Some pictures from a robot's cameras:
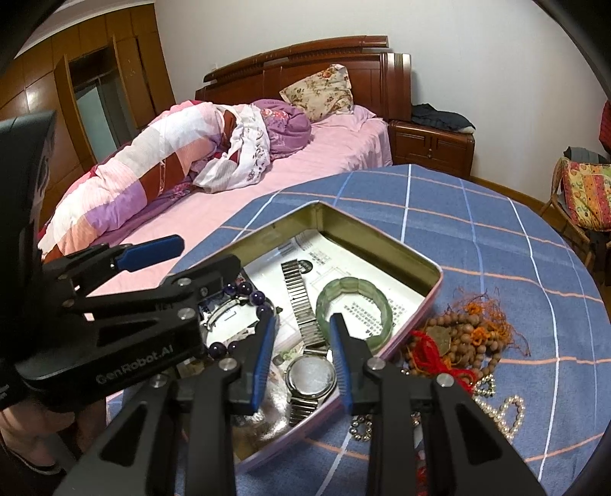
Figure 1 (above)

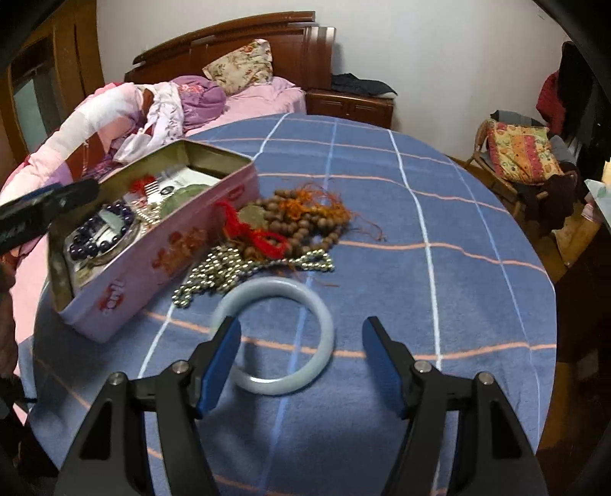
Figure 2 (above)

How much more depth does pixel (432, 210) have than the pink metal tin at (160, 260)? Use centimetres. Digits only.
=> 6
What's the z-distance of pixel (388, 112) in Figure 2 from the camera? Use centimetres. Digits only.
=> 108
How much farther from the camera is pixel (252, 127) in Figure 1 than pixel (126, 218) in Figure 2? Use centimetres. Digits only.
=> 62
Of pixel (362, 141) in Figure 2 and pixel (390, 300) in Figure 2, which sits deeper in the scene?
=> pixel (362, 141) in Figure 2
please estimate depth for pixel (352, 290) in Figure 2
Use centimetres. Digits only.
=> 16
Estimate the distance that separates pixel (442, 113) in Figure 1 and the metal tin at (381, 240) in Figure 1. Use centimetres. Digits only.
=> 153
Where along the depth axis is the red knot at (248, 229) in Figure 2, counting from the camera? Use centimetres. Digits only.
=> 16
